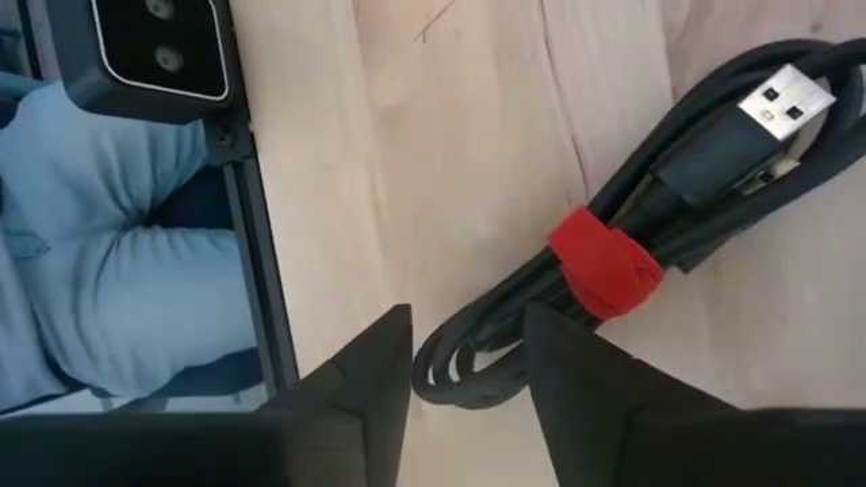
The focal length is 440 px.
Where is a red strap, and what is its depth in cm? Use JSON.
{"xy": [612, 271], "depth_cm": 10.6}
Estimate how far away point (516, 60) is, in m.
0.13
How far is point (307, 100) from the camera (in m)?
0.17
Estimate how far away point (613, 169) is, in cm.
12.6
